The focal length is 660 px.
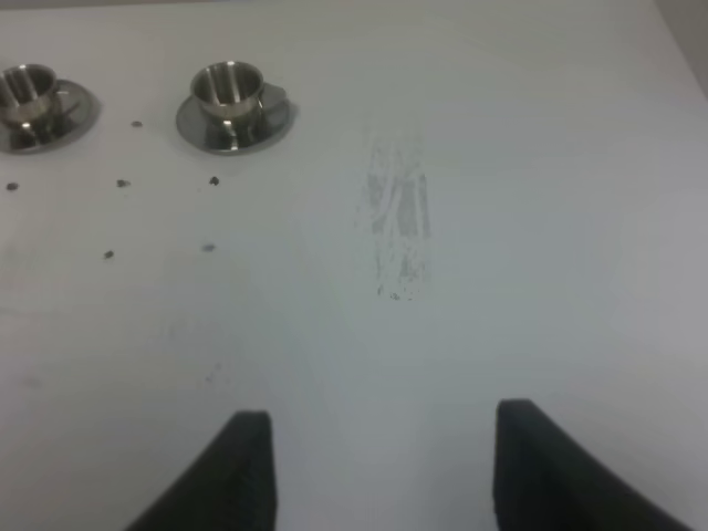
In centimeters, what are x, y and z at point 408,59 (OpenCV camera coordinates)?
(5.2, -19.4, 61.6)

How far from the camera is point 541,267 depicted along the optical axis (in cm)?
45.2

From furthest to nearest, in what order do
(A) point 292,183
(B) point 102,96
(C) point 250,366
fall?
1. (B) point 102,96
2. (A) point 292,183
3. (C) point 250,366

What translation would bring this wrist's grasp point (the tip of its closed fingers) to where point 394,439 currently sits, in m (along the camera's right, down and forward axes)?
(0.019, 0.065, 0.259)

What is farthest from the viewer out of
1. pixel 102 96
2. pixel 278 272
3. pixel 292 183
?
pixel 102 96

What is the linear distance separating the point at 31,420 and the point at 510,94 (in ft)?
1.443

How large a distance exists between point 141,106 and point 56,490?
549 millimetres

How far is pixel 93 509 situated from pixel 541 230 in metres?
0.416

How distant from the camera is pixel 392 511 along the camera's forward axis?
35.3cm

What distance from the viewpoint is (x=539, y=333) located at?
0.418m

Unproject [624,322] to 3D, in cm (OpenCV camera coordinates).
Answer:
(17.0, 3.3, 41.9)

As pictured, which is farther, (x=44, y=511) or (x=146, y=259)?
(x=146, y=259)

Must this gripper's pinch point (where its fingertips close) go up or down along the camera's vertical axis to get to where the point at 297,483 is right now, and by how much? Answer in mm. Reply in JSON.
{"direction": "down", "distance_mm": 86}

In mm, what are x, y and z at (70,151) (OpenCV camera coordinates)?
(-233, -99, 557)

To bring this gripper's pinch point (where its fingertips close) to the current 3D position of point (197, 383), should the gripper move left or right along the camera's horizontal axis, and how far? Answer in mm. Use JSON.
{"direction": "left", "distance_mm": 99}

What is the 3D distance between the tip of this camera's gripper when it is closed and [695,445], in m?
0.051

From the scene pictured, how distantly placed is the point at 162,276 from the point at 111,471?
0.375m

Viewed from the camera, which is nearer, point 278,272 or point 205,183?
point 278,272

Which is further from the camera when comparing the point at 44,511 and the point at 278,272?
the point at 278,272

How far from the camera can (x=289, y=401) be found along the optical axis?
1.307 ft

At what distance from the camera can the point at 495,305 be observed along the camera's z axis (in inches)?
17.07

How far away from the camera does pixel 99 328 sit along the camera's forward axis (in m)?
0.441

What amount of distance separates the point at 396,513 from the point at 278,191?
0.856ft

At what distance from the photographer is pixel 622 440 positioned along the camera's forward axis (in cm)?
36.9

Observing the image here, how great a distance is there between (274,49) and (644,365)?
1.424 ft

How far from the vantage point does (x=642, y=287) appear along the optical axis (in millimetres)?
436

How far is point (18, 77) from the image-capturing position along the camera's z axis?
1.835 feet
